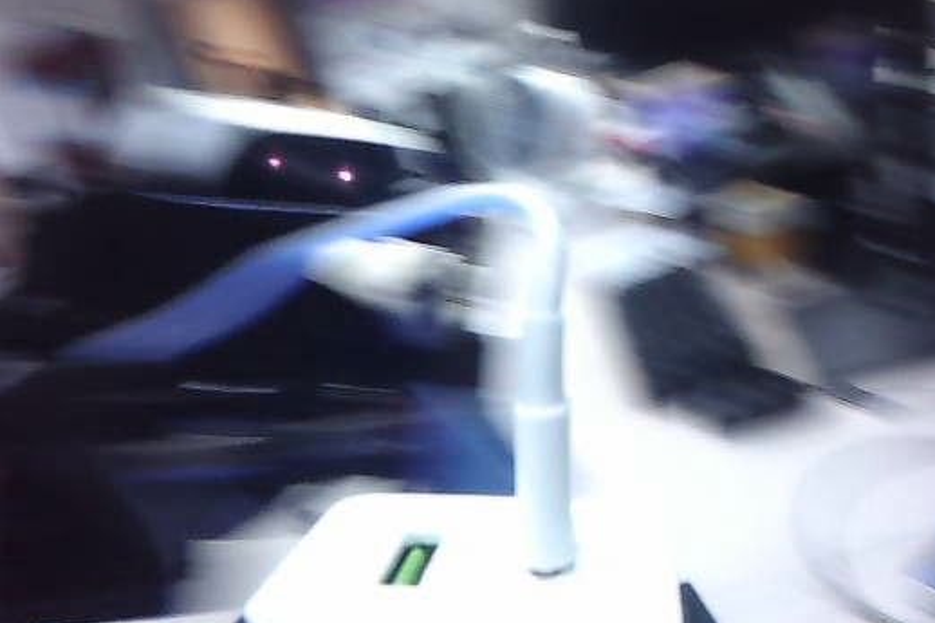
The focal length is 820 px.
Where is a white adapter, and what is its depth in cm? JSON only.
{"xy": [405, 607], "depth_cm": 8.2}
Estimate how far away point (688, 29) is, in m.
1.207
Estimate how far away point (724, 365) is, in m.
0.830
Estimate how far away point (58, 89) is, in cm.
343.2
